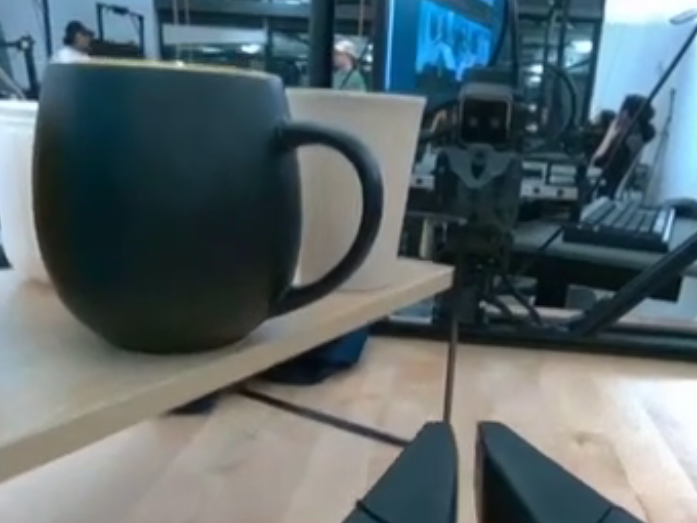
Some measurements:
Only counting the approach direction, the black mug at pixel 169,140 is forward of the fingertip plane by 0.137 m.
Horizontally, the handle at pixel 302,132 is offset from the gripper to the left.
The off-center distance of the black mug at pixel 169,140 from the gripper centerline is 0.090 m to the left.
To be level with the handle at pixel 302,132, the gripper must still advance 0.167 m.
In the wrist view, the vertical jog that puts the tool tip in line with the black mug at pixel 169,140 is 0.043 m up.
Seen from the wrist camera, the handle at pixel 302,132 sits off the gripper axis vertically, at 0.044 m up.
